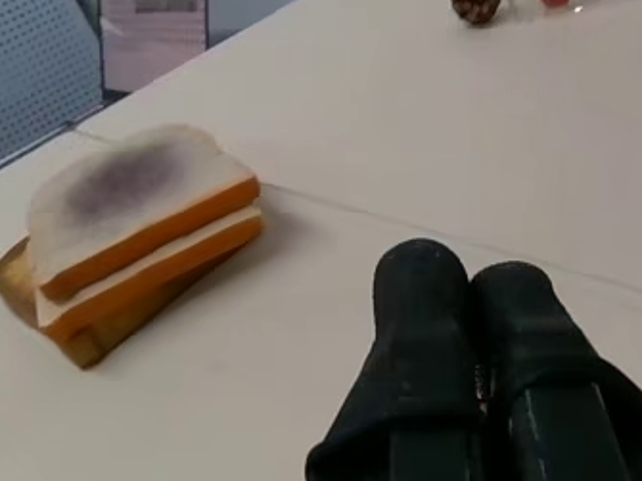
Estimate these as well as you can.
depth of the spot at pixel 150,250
0.355 meters
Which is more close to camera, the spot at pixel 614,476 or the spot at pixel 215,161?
The spot at pixel 614,476
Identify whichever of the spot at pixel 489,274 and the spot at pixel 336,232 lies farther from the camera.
The spot at pixel 336,232
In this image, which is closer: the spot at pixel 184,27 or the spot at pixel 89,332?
The spot at pixel 89,332
